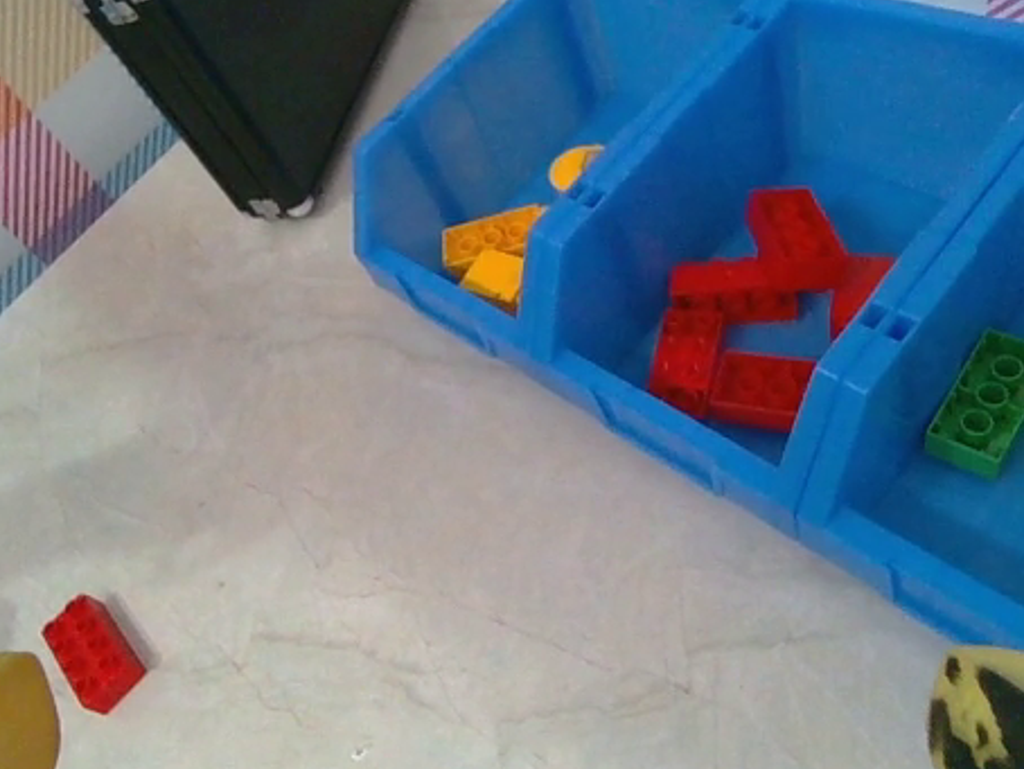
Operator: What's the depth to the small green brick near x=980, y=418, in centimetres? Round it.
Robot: The camera is 39 cm from the small green brick near x=980, y=418.
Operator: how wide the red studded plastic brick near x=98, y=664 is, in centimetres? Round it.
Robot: Close to 4 cm.
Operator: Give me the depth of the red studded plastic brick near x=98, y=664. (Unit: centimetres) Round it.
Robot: Depth: 49 cm.
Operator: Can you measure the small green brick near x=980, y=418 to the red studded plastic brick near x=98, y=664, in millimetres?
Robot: Approximately 467 mm.
